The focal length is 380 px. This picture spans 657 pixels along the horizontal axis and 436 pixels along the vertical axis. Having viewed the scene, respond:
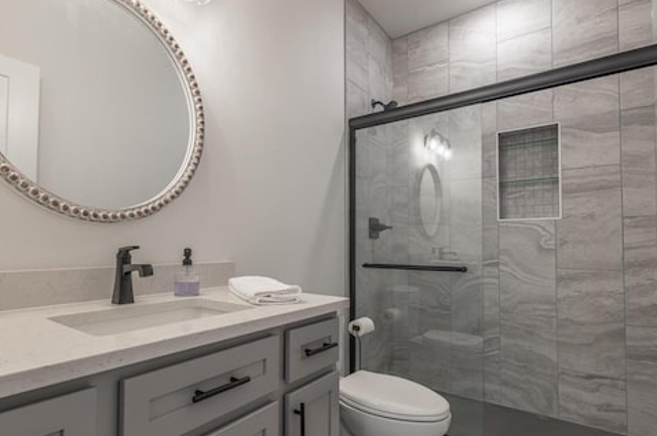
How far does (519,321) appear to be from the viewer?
258 cm

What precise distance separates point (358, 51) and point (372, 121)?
0.60m

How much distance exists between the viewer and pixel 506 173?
9.01 feet

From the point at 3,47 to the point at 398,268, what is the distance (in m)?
2.04

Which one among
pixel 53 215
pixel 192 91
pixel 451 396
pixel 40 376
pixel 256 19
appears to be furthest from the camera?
pixel 451 396

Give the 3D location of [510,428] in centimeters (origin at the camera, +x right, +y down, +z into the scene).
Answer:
(104, 123, 229)

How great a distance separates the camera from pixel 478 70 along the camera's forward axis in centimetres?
284

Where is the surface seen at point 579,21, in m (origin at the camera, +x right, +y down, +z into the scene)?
(1.51, -1.20, 2.56)

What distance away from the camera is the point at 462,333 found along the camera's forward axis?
2136 millimetres

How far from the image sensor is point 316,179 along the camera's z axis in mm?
2153

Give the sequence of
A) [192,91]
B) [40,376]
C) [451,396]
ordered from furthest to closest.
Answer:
[451,396] → [192,91] → [40,376]

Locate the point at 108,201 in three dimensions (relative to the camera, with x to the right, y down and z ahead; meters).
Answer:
(-0.71, -0.05, 1.14)

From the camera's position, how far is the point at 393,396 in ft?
5.33

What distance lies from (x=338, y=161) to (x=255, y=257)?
3.16 feet

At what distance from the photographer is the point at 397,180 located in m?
2.36

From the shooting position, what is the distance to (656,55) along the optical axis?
5.57ft

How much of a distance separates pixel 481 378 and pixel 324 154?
4.95 ft

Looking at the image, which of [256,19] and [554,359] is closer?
[256,19]

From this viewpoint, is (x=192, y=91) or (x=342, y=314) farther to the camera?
(x=342, y=314)

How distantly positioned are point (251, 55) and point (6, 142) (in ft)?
3.57

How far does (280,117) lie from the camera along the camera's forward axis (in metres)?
1.89

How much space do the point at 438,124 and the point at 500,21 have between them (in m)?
1.12

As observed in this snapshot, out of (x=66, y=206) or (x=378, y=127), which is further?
(x=378, y=127)
